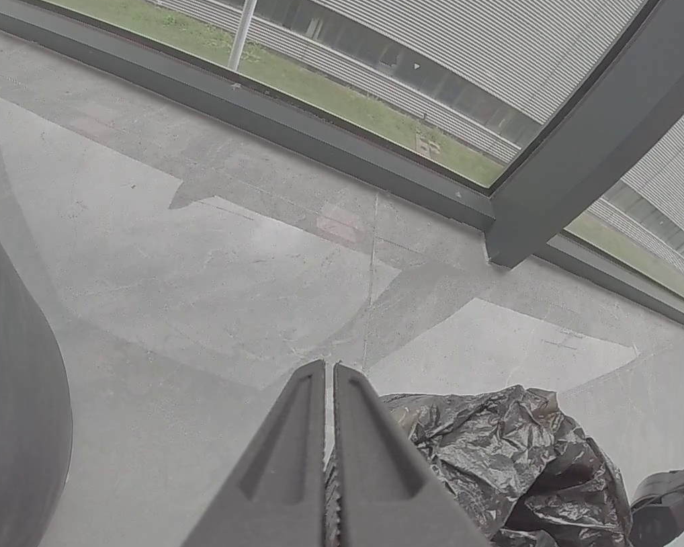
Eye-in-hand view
**Question:** Let me check the distance from the spot at (287, 80) to the spot at (615, 101).
A) 32.6 cm B) 59.1 cm
**Answer:** B) 59.1 cm

**Question:** nearer the camera? the spot at (287, 80) or the spot at (68, 200)
A) the spot at (68, 200) B) the spot at (287, 80)
**Answer:** A) the spot at (68, 200)

**Question:** Given 20 cm, is the spot at (77, 445) nearer the camera than that?
A) No B) Yes
**Answer:** A) No

**Question:** Where along the depth axis is the spot at (479, 128), counting from the camera?
A) 62.2 cm B) 121.7 cm
**Answer:** A) 62.2 cm

